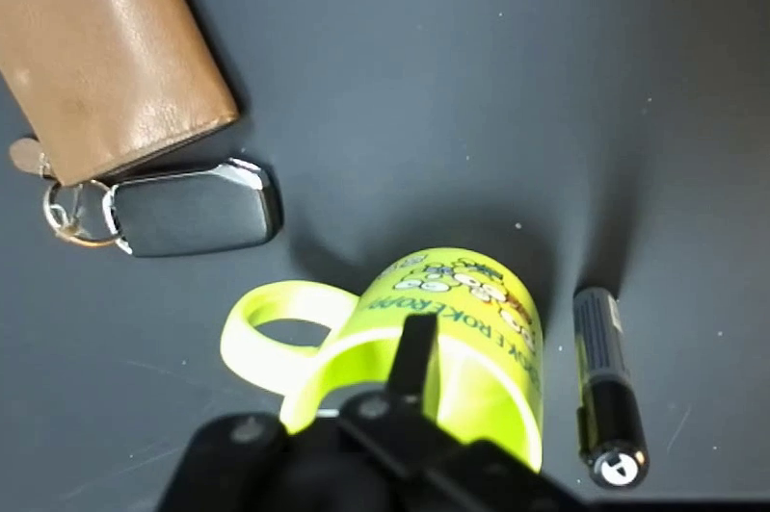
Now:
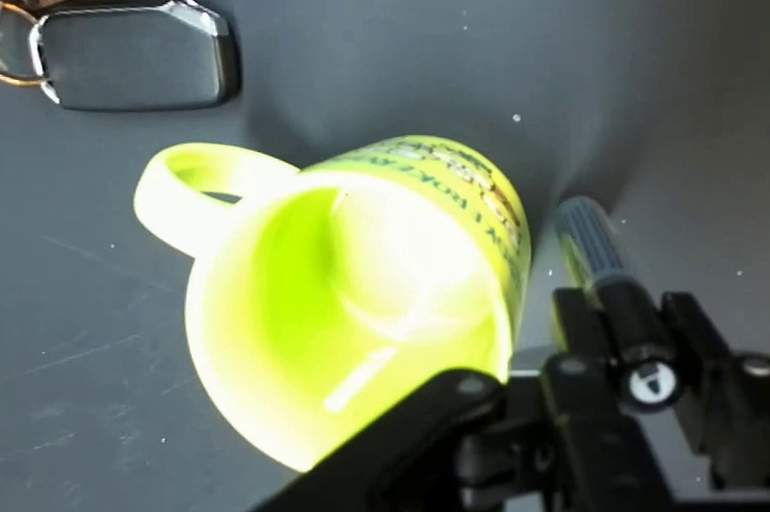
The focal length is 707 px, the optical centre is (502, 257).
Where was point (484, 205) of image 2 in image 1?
[503, 322]
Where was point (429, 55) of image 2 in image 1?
[439, 182]
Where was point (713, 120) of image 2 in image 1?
[683, 212]
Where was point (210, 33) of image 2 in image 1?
[256, 187]
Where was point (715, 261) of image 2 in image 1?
[698, 325]
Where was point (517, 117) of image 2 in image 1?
[518, 225]
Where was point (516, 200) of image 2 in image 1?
[526, 297]
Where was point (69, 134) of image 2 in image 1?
[139, 275]
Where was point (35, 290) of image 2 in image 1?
[120, 405]
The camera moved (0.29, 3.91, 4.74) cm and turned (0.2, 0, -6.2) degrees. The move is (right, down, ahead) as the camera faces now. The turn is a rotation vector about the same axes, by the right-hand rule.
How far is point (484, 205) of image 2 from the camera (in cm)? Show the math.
Match in image 1: (503, 322)
Lens distortion: small
With the camera's turn undone = (503, 322) rotated by (-0.2, 0, 6.2) degrees = (496, 324)
Shift in y = 324 - 205 = 119 px
Pixels from centre = 324 - 257 = 67 px
Depth = (focal length · move down - pixels from centre · move ahead) / shift = (707 · 3.91 - 67 · 4.74) / 119 = (2764.37 - 317.58) / 119 = 2446.79 / 119 = 20.6 cm
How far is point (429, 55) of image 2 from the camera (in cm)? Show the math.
Match in image 1: (439, 182)
Lens distortion: small
With the camera's turn undone = (439, 182) rotated by (-0.2, 0, 6.2) degrees = (447, 178)
Shift in y = 178 - 55 = 123 px
Pixels from centre = 178 - 257 = -79 px
Depth = (focal length · move down - pixels from centre · move ahead) / shift = (707 · 3.91 - (-79) · 4.74) / 123 = (2764.37 - (-374.46)) / 123 = 3138.83 / 123 = 25.5 cm
